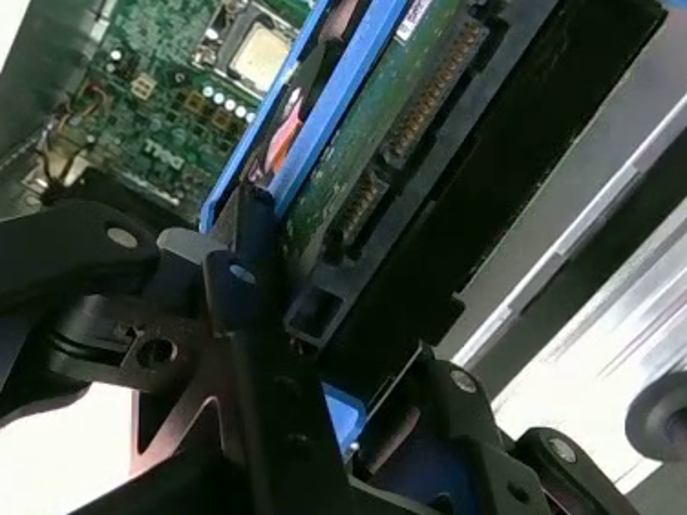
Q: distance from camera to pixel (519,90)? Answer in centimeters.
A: Pixel (519,90) sits about 11.4 centimeters away.
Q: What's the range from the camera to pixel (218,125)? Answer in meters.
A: Approximately 0.431 meters.
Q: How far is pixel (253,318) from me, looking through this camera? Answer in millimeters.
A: Close to 103 millimeters.
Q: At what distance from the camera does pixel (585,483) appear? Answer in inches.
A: 4.7 inches.
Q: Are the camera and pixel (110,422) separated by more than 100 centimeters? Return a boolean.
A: false
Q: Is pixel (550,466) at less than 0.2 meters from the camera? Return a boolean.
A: true
